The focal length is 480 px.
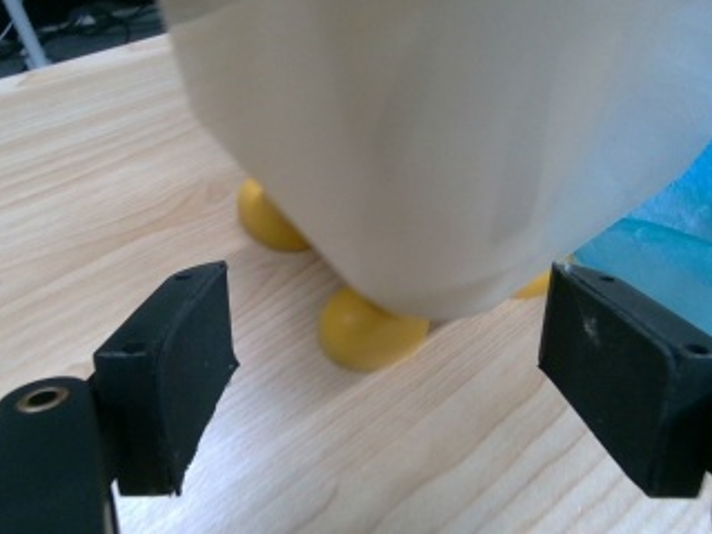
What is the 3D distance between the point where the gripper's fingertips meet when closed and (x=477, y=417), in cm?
8.9

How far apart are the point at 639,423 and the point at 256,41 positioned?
99 mm

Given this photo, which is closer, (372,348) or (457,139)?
(457,139)

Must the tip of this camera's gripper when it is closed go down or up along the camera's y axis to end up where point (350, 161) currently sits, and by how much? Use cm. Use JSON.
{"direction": "up", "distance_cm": 2.9}

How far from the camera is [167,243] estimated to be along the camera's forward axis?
0.223 m

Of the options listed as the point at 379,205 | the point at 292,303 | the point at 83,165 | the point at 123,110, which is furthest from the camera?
the point at 123,110

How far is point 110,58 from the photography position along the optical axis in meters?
0.325

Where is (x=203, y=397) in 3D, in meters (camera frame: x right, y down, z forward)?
(-0.028, 0.024, 0.087)

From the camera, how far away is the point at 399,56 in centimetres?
7.5

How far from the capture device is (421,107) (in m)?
0.081

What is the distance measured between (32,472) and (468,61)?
3.14 inches

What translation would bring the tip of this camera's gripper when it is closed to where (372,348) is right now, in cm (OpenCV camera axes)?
(0.1, 2.3, 6.9)

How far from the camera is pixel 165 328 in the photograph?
0.075m

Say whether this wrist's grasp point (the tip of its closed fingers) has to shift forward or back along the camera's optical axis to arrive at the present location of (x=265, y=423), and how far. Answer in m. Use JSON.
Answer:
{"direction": "forward", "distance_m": 0.058}

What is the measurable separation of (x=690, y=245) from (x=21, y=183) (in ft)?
1.082

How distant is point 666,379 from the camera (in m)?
0.070

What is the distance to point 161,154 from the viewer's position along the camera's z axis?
26.3 cm

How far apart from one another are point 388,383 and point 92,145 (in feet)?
0.694

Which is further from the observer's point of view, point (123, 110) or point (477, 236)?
point (123, 110)

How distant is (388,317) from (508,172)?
99 millimetres

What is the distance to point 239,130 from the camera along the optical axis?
5.24 inches

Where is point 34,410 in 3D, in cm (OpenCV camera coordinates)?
(-4.3, 1.9, 6.3)

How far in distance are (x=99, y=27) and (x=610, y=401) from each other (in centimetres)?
206.4

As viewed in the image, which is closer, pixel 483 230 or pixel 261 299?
pixel 483 230

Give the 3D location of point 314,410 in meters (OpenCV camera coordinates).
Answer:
(-0.015, 0.053, 0.176)

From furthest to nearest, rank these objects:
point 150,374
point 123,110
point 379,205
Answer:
point 123,110
point 379,205
point 150,374

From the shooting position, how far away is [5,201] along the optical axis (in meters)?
0.234
